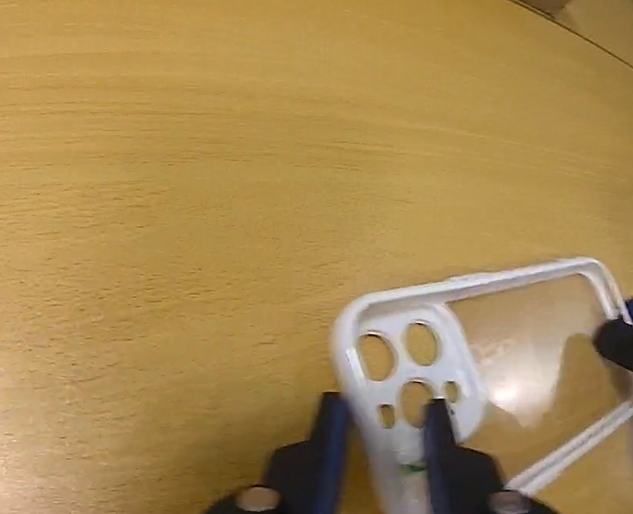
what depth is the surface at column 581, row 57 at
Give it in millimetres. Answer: 316 mm from the camera.
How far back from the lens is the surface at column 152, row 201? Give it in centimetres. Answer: Approximately 12.6 cm.
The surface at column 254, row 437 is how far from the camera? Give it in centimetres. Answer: It's 11.1 cm away.
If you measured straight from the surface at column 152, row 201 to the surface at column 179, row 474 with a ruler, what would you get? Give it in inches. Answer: Best guess: 2.8 in.
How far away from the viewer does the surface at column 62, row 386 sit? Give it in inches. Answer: Roughly 3.9 in from the viewpoint.
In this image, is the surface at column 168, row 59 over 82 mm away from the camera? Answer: Yes
